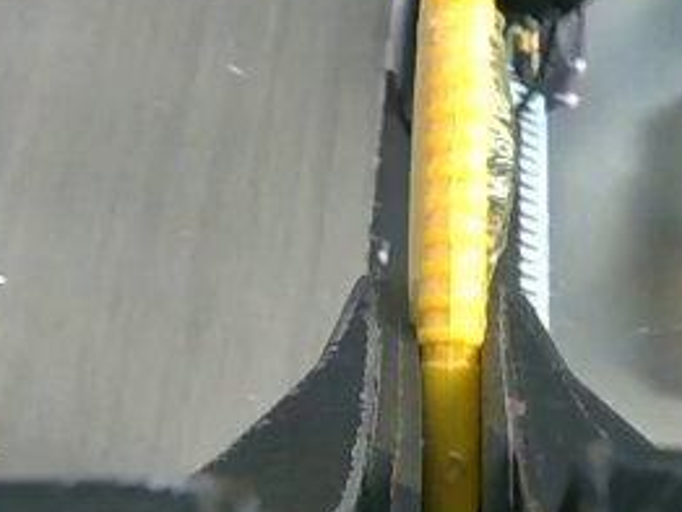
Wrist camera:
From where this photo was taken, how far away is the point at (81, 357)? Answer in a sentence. I'd say 19.9 inches.
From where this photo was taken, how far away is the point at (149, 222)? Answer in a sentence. I'd say 21.5 inches.
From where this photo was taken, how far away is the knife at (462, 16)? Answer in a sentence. I'd say 5.1 inches.
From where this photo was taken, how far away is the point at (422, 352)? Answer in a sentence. I'd say 4.9 inches.
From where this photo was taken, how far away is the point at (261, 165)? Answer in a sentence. I'd say 23.2 inches.
